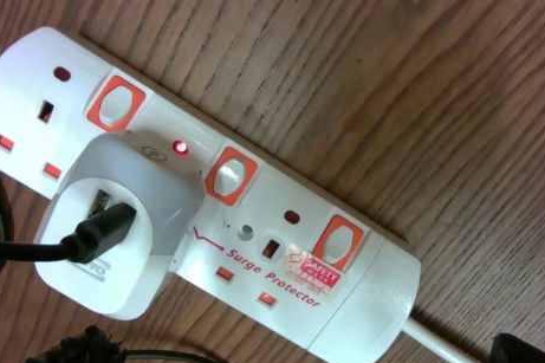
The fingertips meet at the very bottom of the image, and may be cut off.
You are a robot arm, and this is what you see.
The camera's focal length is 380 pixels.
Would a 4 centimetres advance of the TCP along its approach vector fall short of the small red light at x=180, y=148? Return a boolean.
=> true
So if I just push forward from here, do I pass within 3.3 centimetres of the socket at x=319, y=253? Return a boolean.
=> true
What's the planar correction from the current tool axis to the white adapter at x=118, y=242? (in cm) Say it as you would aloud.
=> six centimetres left and one centimetre up
